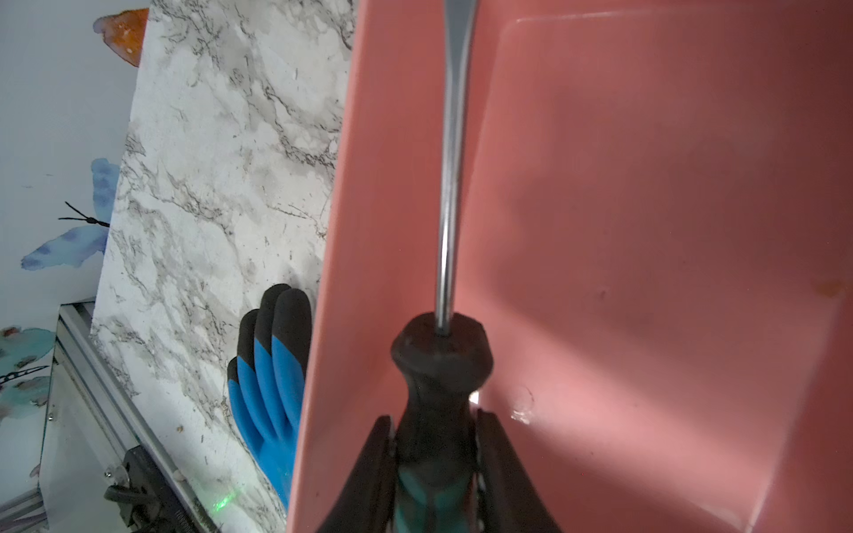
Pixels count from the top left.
With respect to the gripper tips, the lateral displacement of the blue-and-black glove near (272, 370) is 9 centimetres to the left.
The forward offset of the blue-and-black glove from the gripper's fingertips along the gripper's axis is 6 centimetres.
